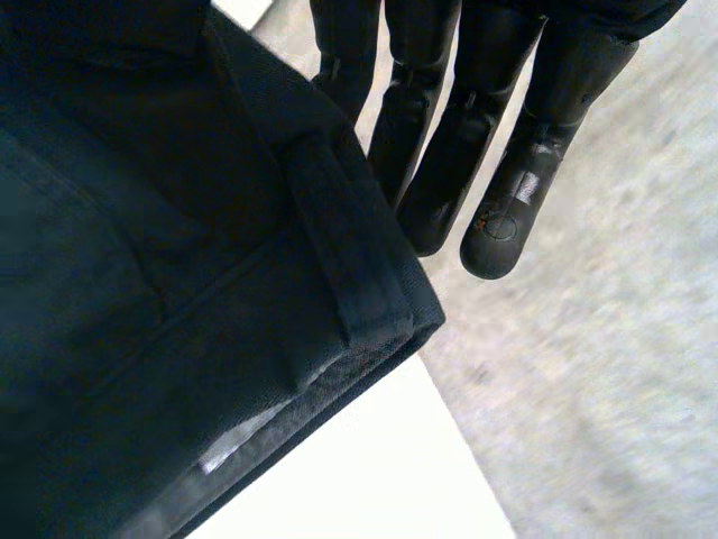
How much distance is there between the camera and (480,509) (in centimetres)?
56.8

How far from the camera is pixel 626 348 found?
20.74 inches

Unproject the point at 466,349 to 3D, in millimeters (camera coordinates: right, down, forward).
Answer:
(159, 120, 634)

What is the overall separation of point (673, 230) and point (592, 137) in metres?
0.145

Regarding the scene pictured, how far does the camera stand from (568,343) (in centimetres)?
56.1

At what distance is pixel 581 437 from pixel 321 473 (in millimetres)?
354

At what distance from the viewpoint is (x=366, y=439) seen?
1.538 feet

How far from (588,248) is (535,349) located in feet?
0.480

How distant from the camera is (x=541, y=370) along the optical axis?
578 mm

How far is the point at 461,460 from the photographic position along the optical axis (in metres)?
0.599

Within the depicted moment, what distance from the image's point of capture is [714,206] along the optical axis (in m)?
0.479

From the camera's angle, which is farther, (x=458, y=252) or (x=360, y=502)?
(x=458, y=252)

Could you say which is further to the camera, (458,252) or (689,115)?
(458,252)

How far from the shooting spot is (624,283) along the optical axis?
1.731 ft

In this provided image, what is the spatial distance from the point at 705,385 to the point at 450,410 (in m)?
0.305

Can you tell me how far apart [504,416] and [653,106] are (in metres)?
0.428

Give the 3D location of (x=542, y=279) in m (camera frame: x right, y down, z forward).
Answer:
(0.246, 0.017, 0.579)

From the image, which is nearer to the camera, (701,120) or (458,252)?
(701,120)

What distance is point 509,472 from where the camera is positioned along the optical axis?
0.599m

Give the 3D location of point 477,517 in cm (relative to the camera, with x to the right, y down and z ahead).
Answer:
(15.4, 31.7, 55.3)

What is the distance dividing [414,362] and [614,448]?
10.61 inches
